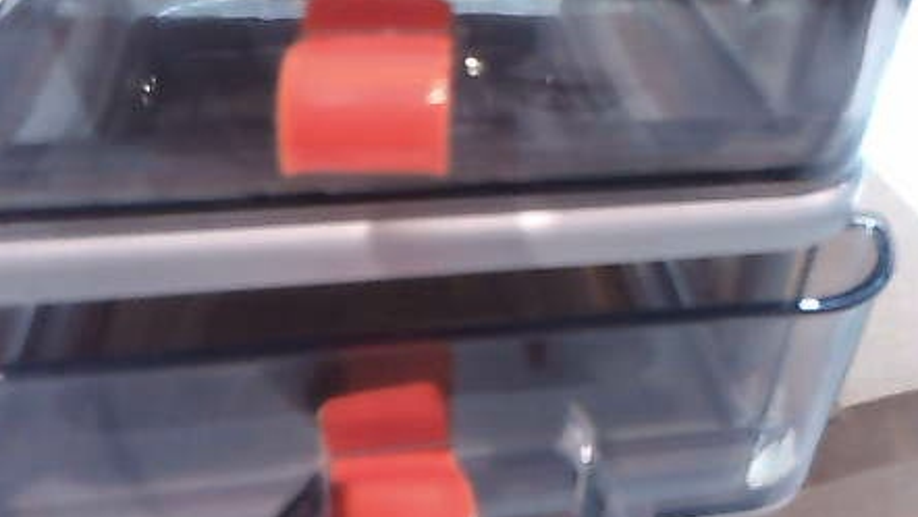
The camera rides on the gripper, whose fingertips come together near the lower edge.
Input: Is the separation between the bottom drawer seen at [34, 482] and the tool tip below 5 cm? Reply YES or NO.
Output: NO
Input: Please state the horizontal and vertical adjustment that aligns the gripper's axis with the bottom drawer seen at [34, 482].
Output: left by 5.8 cm; down by 2.2 cm
